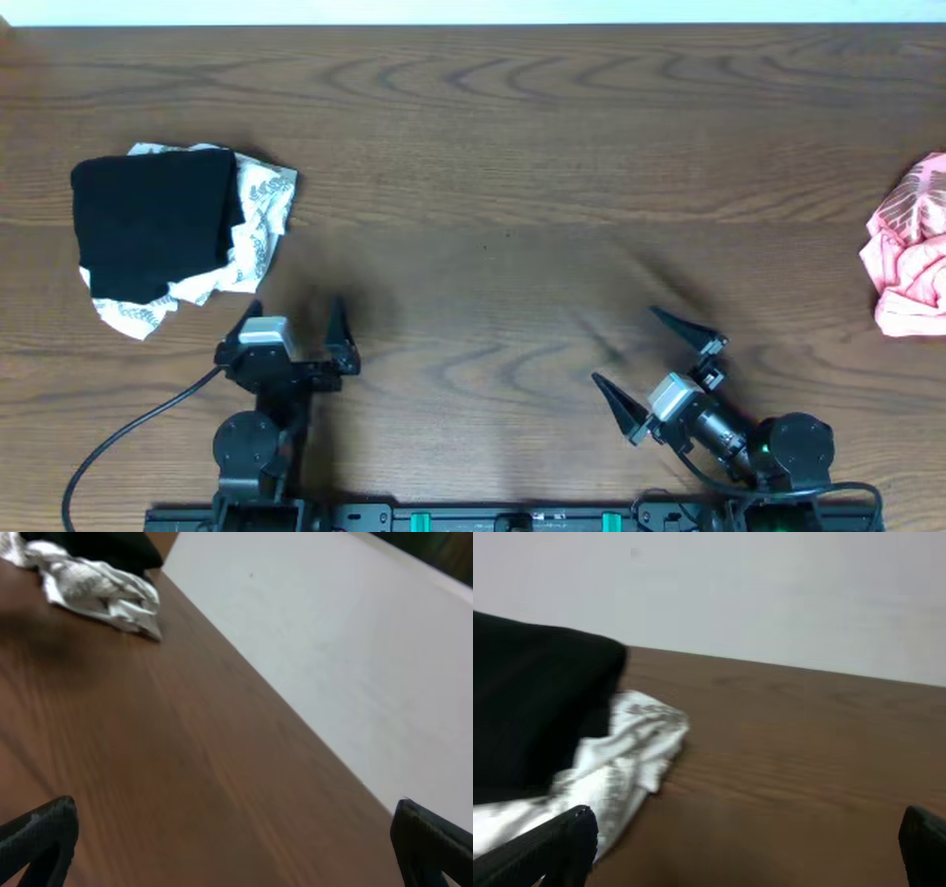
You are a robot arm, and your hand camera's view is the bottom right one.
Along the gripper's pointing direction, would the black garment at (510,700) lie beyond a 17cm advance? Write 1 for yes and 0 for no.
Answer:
0
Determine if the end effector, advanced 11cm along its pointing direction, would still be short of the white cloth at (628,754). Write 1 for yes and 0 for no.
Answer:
1
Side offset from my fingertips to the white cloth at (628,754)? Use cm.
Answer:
left: 9.1
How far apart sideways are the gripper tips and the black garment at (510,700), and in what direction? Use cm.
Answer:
left: 14.1
